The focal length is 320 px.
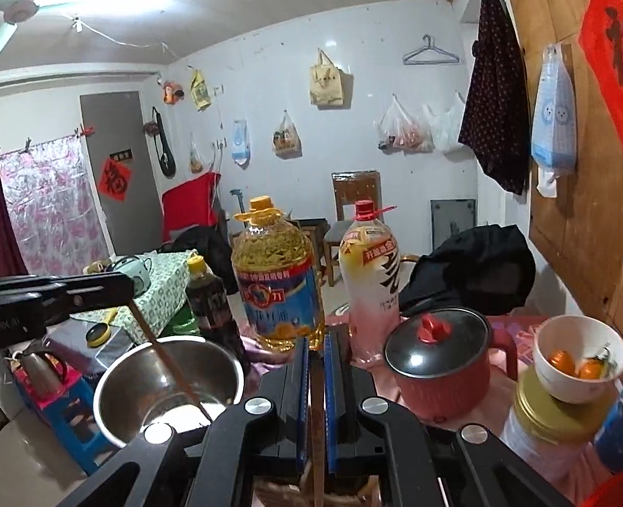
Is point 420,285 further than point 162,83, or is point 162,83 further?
point 162,83

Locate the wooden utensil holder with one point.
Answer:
(312, 504)

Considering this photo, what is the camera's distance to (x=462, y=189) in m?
2.28

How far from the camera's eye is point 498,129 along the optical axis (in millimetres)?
933

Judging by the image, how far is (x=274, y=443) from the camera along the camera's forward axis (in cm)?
6.8

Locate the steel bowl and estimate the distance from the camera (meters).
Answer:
(167,392), 0.549 meters

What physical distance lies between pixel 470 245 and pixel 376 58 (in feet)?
6.39

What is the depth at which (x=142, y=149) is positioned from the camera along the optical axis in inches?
110.59

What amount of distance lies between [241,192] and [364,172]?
3.742 feet

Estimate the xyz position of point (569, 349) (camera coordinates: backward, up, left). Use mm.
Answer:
(-268, -109, -299)

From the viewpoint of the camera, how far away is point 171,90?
261.1 centimetres

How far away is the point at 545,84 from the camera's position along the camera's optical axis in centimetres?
59.2

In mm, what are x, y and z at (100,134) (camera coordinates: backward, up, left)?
(-2277, 1084, 1899)

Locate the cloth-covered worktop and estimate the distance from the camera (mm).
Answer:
[494, 387], 444 mm

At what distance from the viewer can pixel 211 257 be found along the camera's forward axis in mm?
2419

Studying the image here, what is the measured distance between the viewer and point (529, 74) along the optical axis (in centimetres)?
77.7

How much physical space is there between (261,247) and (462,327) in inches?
14.99

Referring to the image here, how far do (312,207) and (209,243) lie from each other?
91.9 centimetres

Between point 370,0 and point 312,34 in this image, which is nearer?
point 370,0

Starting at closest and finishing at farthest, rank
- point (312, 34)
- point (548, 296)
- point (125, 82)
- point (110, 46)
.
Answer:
point (548, 296) → point (110, 46) → point (312, 34) → point (125, 82)
